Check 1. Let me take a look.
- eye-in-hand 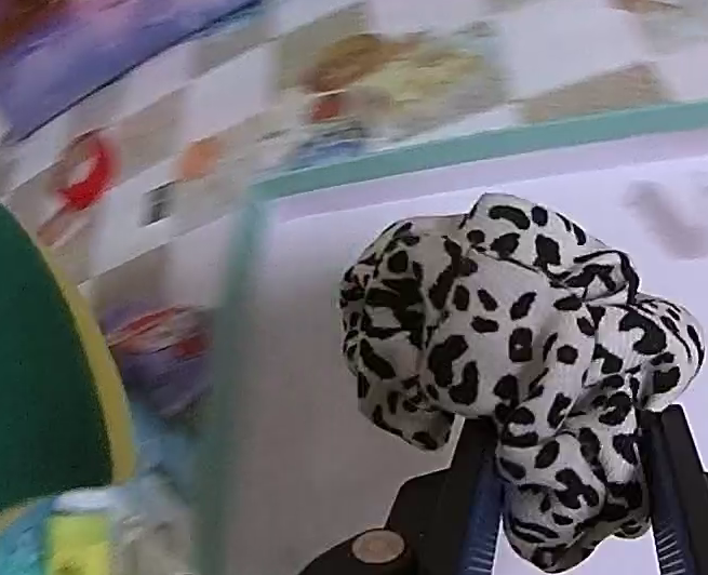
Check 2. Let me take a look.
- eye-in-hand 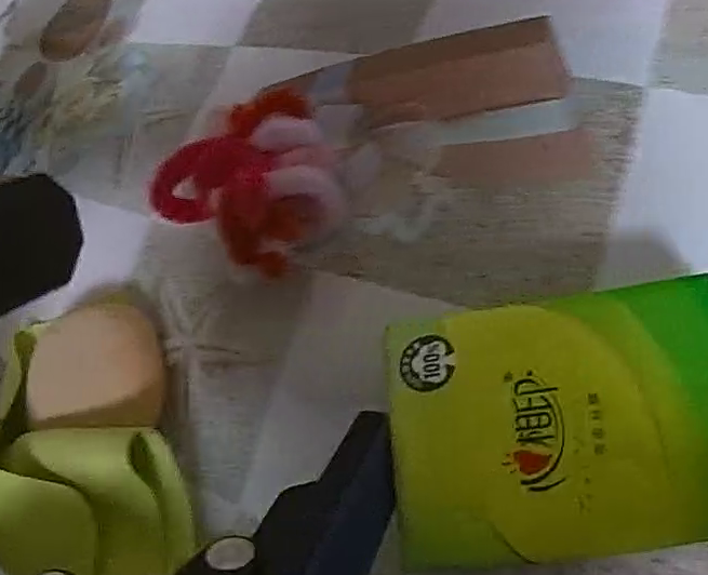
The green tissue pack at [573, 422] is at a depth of 0.102 m.
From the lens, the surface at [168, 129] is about 0.208 m away.
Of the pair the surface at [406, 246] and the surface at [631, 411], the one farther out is the surface at [406, 246].
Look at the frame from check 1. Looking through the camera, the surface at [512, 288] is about 0.108 m away.
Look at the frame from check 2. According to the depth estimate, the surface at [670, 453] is 0.094 m from the camera.
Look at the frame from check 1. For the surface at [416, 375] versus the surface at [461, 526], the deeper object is the surface at [416, 375].
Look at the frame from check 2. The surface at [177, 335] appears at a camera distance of 0.178 m.
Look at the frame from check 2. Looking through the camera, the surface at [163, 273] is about 0.188 m away.
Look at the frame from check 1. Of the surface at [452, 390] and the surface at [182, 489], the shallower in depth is the surface at [452, 390].
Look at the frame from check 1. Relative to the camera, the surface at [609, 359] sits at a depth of 0.103 m.
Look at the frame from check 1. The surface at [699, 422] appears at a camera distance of 0.197 m.
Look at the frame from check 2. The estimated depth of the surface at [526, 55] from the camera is 0.157 m.
